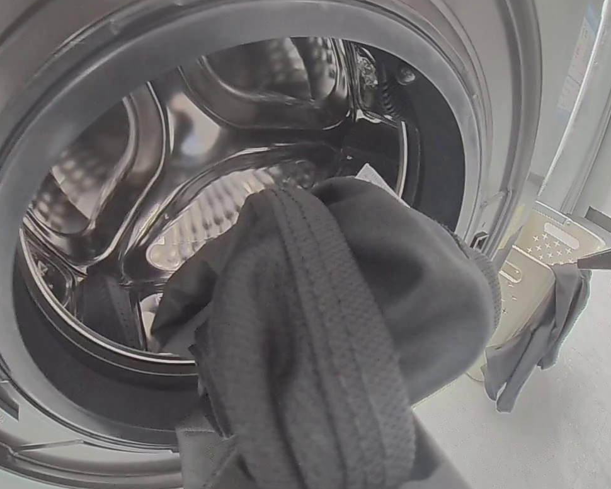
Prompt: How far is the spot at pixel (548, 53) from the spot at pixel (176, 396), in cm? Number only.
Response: 40.1

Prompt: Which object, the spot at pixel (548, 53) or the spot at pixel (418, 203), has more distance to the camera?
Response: spot at pixel (418, 203)

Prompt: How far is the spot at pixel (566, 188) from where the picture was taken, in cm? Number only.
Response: 159.4

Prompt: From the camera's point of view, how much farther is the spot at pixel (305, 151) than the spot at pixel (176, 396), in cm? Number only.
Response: 23.1

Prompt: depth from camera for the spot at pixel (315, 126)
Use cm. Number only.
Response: 47.4

